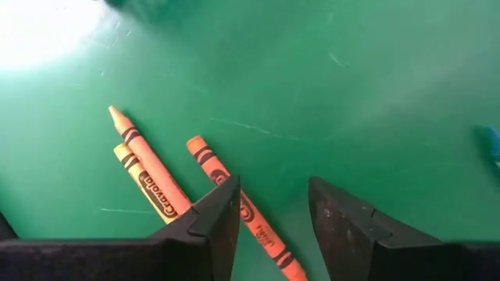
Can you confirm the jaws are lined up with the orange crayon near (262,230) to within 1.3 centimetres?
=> No.
